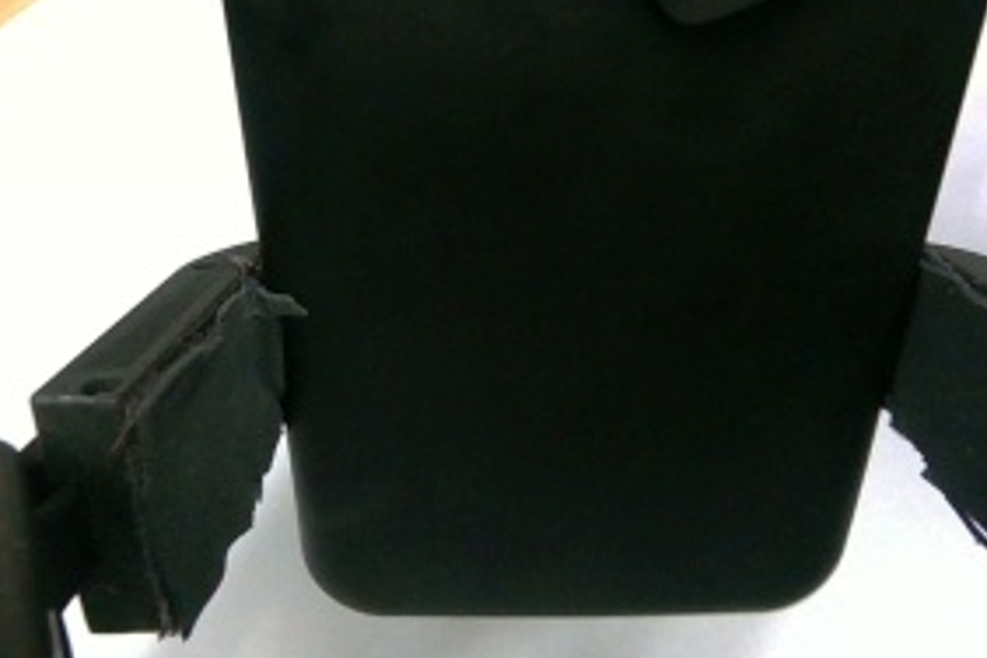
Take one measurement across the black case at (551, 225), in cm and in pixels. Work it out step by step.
Actual size ≈ 7.1 cm
Opposite edges: (260, 225), (925, 225)
Apparent size = 925 - 260 = 665 px
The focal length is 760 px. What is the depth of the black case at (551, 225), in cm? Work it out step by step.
Depth = focal length * actual size / apparent size = 760 * 7.1 / 665 = 8.1 cm
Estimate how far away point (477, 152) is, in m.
0.08
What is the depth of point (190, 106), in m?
0.30
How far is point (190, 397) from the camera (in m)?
0.07
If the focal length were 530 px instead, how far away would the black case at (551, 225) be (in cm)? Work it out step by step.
Depth = focal length * actual size / apparent size = 530 * 7.1 / 665 = 5.7 cm
